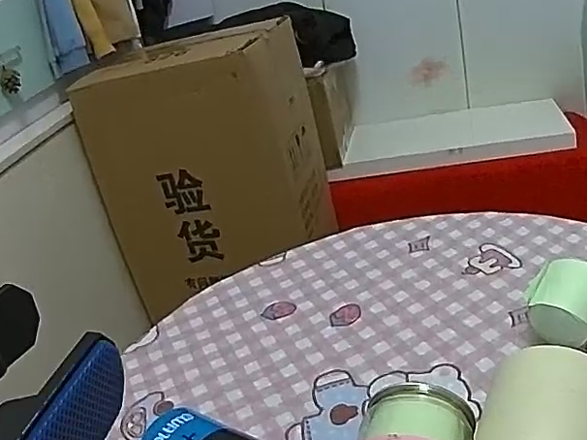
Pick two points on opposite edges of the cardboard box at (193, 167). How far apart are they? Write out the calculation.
Actual span ≈ 51.8 cm
Opposite edges: (105, 201), (314, 123)
Apparent span = √((314 − 105)² + (201 − 123)²) = 223 px
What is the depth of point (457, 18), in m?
1.74
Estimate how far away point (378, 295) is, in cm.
54.0
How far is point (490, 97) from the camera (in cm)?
183.1
